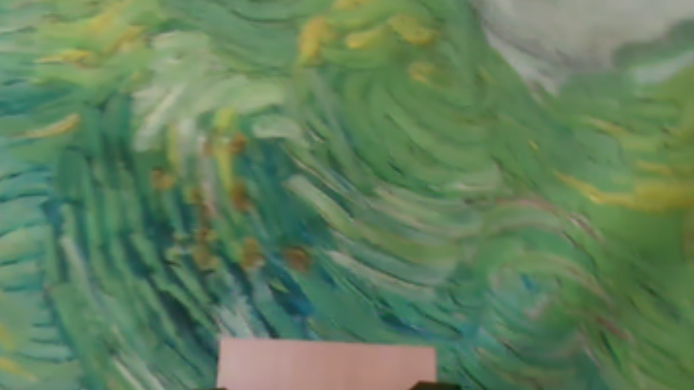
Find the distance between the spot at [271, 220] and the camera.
Roughly 39.2 cm.
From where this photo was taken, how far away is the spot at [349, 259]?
About 39.0 cm.
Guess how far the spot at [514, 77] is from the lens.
The depth is 38.6 cm.
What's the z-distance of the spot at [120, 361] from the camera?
Roughly 39.5 cm from the viewpoint.
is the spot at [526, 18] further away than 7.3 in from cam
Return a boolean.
True
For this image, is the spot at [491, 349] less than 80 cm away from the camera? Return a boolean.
True
